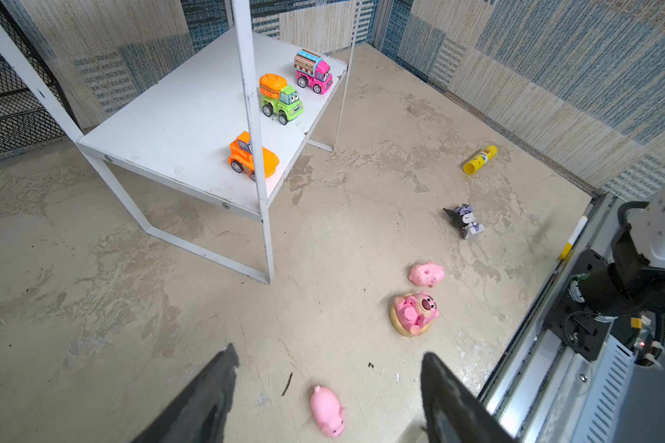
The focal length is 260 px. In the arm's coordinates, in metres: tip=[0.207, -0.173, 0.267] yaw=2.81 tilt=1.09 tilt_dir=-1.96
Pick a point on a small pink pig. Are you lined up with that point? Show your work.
Small pink pig: pixel (326, 406)
Going straight down, the gripper lands at: (303, 402)
Gap right in the picture ≈ 0.024 m
Gap up in the picture ≈ -0.005 m
Picture right, in the arm's axes = (cos(yaw), sin(yaw)) = (cos(2.81), sin(2.81)) = (-0.946, 0.326)
Picture up, in the arm's axes = (-sin(yaw), cos(yaw)) = (-0.326, -0.946)
Move = gap right × picture right + gap up × picture up = 0.024 × (-0.946, 0.326) + (-0.005) × (-0.326, -0.946) = (-0.021, 0.013) m
Goal = tip + move = (0.207, -0.173) + (-0.021, 0.013) = (0.186, -0.160) m
Length of the move = √((-0.021)² + 0.013²) = 0.025 m
Lined up (within 0.02 m)? 0.025 ≥ 0.02, so no
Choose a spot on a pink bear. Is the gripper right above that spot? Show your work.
Pink bear: pixel (415, 308)
Going straight down, the gripper lands at: (303, 402)
Gap right in the picture ≈ 0.145 m
Gap up in the picture ≈ 0.097 m
Picture right, in the arm's axes = (cos(yaw), sin(yaw)) = (cos(2.81), sin(2.81)) = (-0.946, 0.326)
Picture up, in the arm's axes = (-sin(yaw), cos(yaw)) = (-0.326, -0.946)
Move = gap right × picture right + gap up × picture up = 0.145 × (-0.946, 0.326) + 0.097 × (-0.326, -0.946) = (-0.169, -0.044) m
Goal = tip + move = (0.207, -0.173) + (-0.169, -0.044) = (0.038, -0.217) m
Length of the move = √((-0.169)² + (-0.044)²) = 0.175 m
Lined up (within 0.02 m)? 0.175 ≥ 0.02, so no
